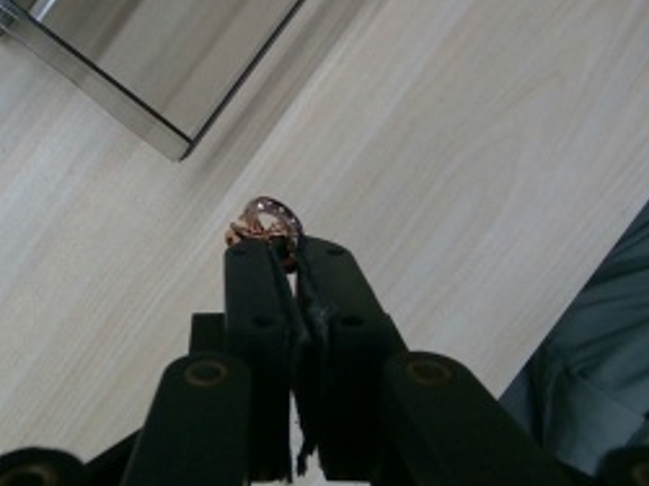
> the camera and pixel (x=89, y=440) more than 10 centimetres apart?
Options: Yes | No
Yes
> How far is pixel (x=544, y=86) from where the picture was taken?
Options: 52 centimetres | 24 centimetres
24 centimetres
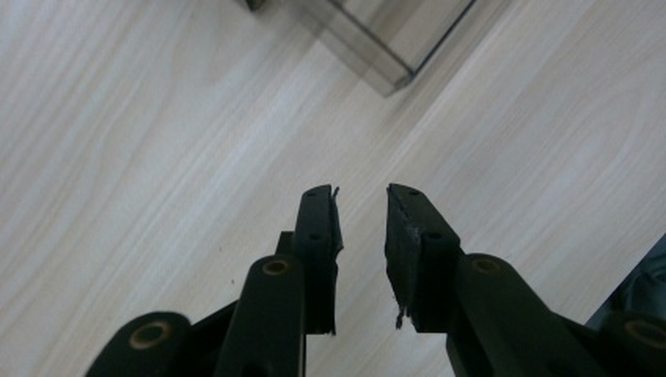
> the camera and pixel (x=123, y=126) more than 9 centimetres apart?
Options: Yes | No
Yes
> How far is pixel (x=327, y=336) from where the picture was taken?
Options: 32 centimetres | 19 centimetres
19 centimetres
